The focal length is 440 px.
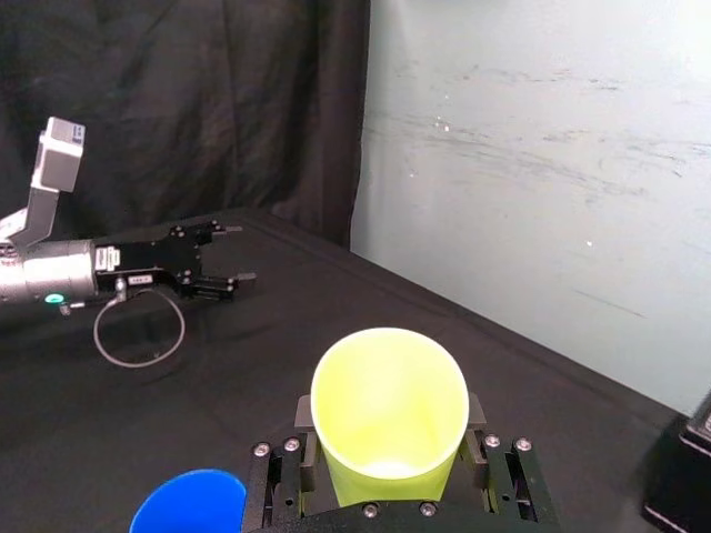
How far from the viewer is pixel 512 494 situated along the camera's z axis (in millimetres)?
141

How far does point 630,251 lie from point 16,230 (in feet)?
2.497

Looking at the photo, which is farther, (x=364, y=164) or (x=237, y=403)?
(x=364, y=164)

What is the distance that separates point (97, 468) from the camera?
1.191 feet

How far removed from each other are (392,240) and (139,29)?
659 mm

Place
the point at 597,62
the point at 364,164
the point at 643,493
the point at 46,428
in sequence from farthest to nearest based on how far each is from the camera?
1. the point at 364,164
2. the point at 597,62
3. the point at 46,428
4. the point at 643,493

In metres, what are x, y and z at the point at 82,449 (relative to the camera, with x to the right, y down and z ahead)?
(-0.242, 0.154, 0.379)

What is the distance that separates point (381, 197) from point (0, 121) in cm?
72.8

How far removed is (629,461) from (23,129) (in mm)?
914

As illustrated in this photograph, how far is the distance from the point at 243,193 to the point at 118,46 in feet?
1.125

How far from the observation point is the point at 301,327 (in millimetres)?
555

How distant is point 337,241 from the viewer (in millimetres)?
1018

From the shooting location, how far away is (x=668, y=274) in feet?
2.070

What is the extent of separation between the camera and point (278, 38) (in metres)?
0.826

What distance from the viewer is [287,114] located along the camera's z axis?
35.85 inches

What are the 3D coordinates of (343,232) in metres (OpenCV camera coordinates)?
(-0.037, -0.093, 0.995)

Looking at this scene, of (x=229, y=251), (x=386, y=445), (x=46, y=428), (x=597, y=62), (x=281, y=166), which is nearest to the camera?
(x=386, y=445)

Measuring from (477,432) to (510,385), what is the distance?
1.078 feet

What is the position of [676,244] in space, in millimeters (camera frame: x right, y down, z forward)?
(447, -41, 613)

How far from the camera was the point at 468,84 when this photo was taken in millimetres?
800

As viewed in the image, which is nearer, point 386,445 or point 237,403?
point 386,445

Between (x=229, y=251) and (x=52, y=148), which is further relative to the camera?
(x=229, y=251)

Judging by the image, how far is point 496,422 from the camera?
417 mm
